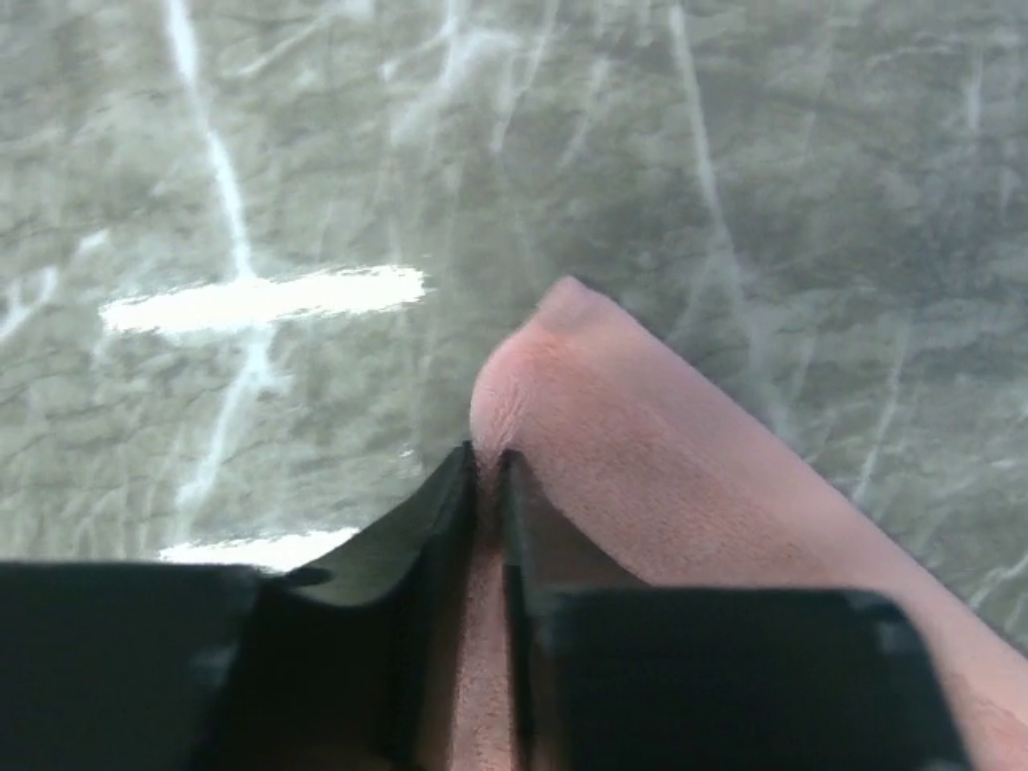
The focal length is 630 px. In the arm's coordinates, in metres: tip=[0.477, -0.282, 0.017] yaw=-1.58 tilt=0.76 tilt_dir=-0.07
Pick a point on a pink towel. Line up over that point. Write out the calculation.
Pink towel: at (654, 465)
Going straight down, the gripper lands at: (486, 464)
Error right in the picture ~ 0.040 m
Error up in the picture ~ 0.000 m
Picture right, in the arm's axes = (cos(yaw), sin(yaw)) = (cos(-1.58), sin(-1.58)) = (-0.009, -1.000)
Picture up, in the arm's axes = (-sin(yaw), cos(yaw)) = (1.000, -0.009)
Move = error right * picture right + error up * picture up = 0.040 * (-0.009, -1.000) + 0.000 * (1.000, -0.009) = (0.000, -0.040) m
Target = tip + move = (0.477, -0.282) + (0.000, -0.040) = (0.477, -0.322) m
Length of the move = sqrt(0.000**2 + (-0.040)**2) = 0.040 m
Already lined up (within 0.02 m)? 0.040 >= 0.02, so no
